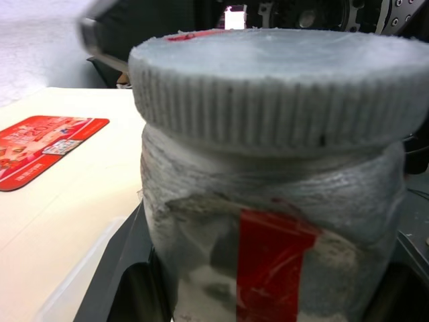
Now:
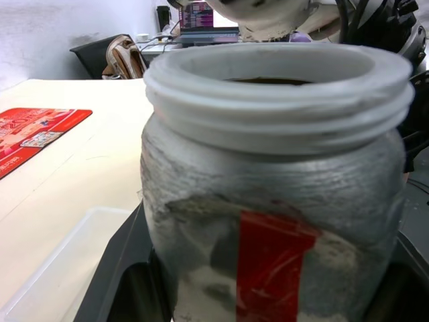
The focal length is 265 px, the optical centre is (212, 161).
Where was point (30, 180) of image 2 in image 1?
[52, 187]
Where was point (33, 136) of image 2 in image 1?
[53, 144]
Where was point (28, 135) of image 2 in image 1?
[49, 143]
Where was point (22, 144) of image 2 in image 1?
[44, 151]
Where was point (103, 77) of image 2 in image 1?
[118, 86]
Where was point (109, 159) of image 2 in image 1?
[127, 167]
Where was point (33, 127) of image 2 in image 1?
[54, 135]
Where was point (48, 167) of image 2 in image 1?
[69, 174]
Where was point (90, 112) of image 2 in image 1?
[107, 121]
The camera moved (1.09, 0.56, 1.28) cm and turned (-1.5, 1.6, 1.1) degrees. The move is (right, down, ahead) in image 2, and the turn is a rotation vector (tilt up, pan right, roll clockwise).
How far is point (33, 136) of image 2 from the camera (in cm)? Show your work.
Match in image 1: (53, 144)
Lens distortion: small
With the camera's turn undone = (53, 144) rotated by (1.5, -1.6, -1.1) degrees = (42, 140)
Shift in x = 42 − 33 = 9 px, too small to triangulate
Depth by eye ≈ 49.0 cm
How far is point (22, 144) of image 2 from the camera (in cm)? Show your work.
Match in image 1: (44, 151)
Lens distortion: small
With the camera's turn undone = (44, 151) rotated by (1.5, -1.6, -1.1) degrees = (33, 147)
Shift in x = 33 − 22 = 11 px
Pixels from centre = 33 − 212 = -179 px
Depth = (focal length × move right − pixels from centre × move ahead) ÷ shift = (265 × 1.09 − (-179) × 1.28) ÷ 11 = (288.85 − (-229.12)) ÷ 11 = 517.97 ÷ 11 = 47.1 cm
